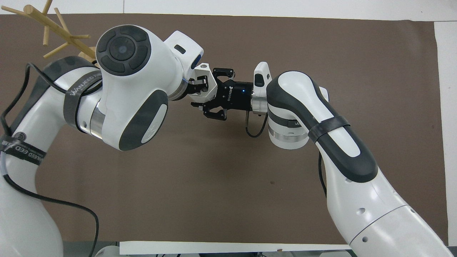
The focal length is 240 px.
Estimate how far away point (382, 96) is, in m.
0.866
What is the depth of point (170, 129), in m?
0.849
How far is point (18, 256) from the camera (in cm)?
26.9
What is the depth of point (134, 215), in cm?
82.0
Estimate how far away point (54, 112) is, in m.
0.349
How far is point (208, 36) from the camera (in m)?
0.880
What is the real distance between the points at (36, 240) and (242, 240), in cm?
64.2
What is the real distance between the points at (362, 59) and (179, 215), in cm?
85.1
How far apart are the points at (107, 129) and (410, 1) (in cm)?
112.1
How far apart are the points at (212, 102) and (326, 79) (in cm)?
46.5
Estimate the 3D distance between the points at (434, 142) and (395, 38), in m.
0.395
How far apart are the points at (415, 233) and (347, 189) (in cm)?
9.5
